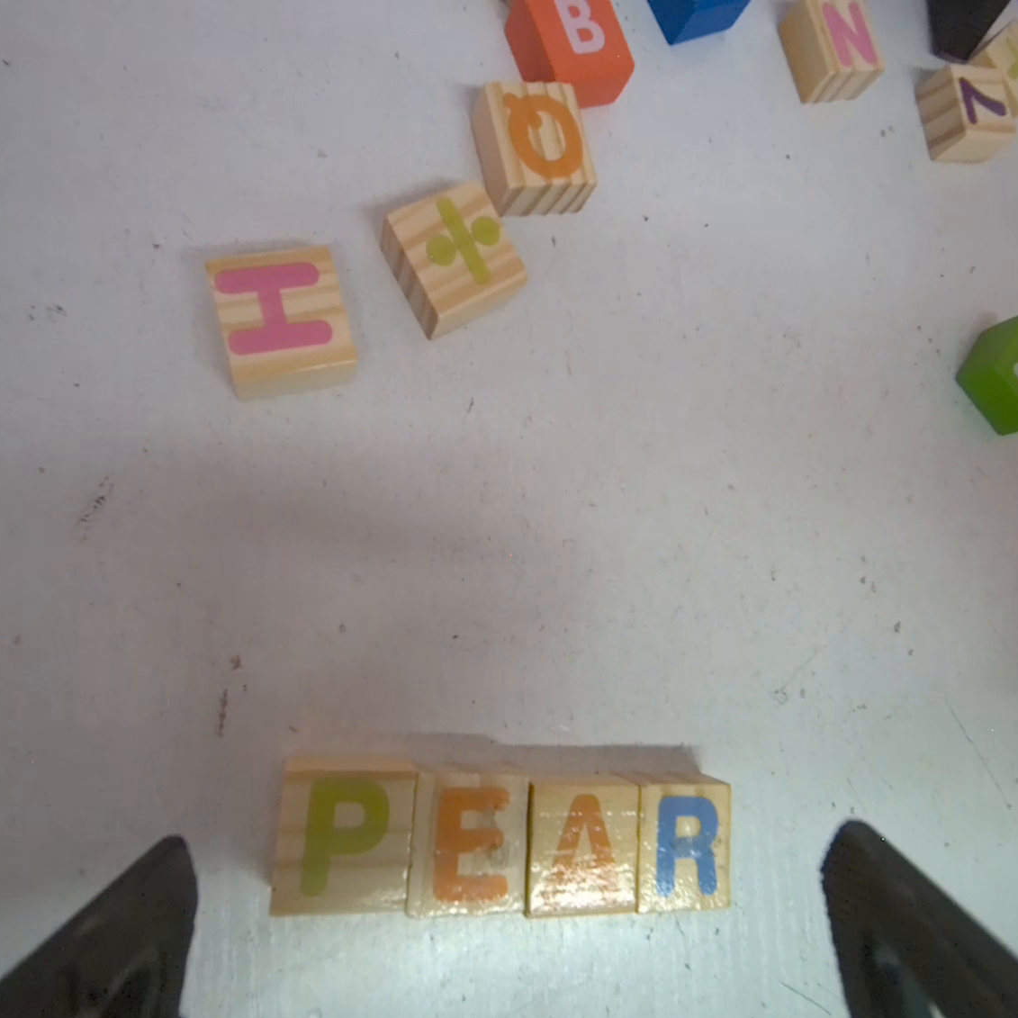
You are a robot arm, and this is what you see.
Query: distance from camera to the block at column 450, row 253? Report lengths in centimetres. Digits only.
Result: 16.0
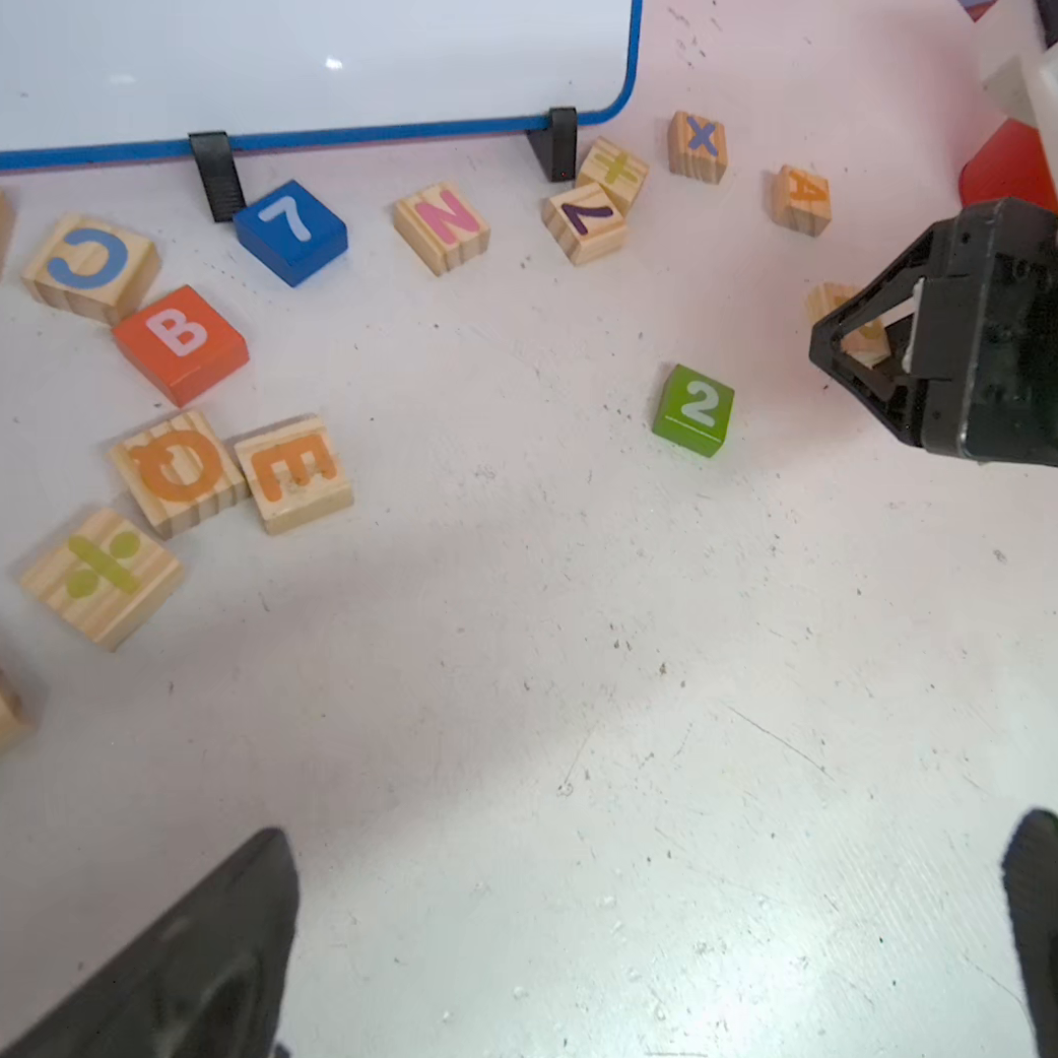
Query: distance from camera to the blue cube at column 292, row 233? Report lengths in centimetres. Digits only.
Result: 26.7
